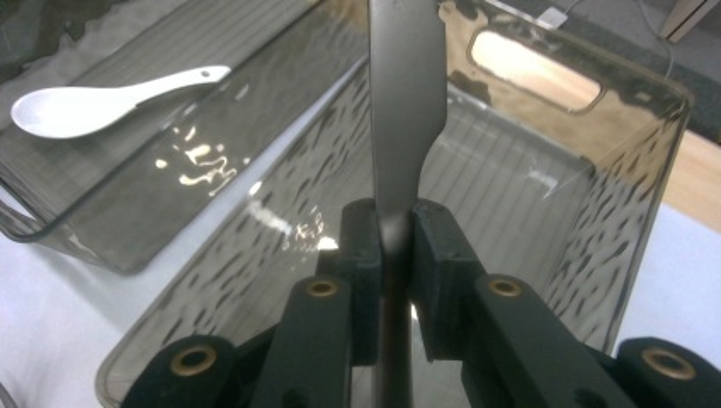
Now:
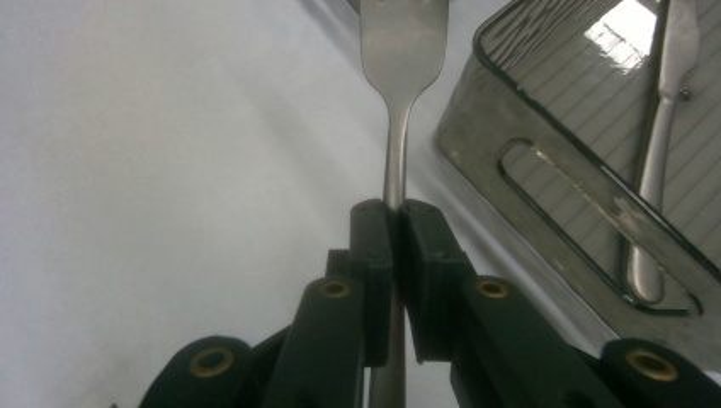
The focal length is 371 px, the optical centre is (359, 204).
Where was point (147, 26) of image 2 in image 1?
out of view
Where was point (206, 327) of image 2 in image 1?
out of view
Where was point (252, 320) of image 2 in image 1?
out of view
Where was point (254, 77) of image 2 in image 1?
out of view
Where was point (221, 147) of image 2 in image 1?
out of view
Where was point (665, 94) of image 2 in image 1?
hidden
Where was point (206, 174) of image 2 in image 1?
out of view
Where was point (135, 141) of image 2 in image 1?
out of view
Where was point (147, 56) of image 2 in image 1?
out of view
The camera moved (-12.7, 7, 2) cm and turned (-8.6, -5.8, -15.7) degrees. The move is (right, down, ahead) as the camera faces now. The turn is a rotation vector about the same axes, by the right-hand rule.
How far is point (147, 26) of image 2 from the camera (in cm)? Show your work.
Same point in image 1: out of view, so can't triangulate
Depth by eye ≈ 20.9 cm
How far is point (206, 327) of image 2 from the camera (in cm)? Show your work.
Same point in image 1: out of view, so can't triangulate
Depth by eye ≈ 17.2 cm
